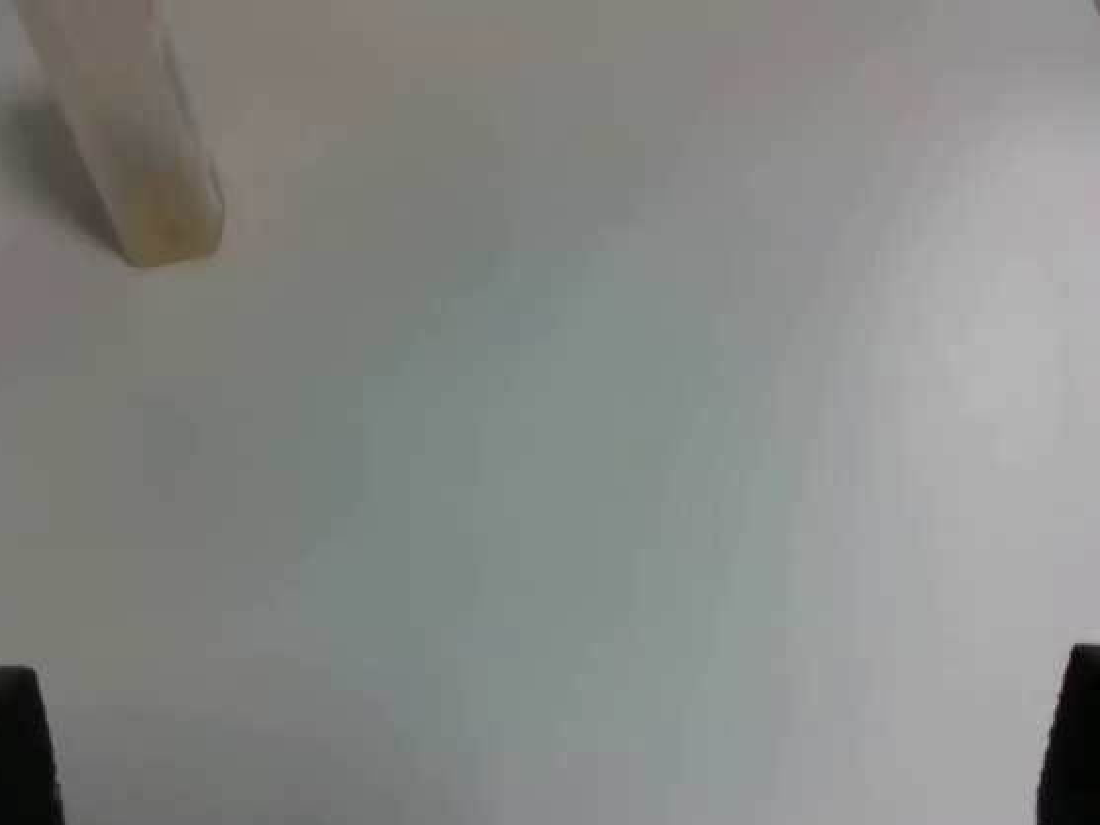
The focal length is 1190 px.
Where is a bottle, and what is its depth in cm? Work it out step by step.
Pixel: (102, 49)
Endpoints: (75, 140), (186, 101)
Size in pixels = sqrt((186 - 75)^2 + (140 - 101)^2) = 118 px
Real size: about 4.0 cm
Distance from the camera = focal length * real size / size in pixels = 1190 * 4.0 / 118 = 40.3 cm
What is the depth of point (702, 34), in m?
0.573
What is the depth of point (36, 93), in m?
0.533
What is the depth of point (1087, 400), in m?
0.452
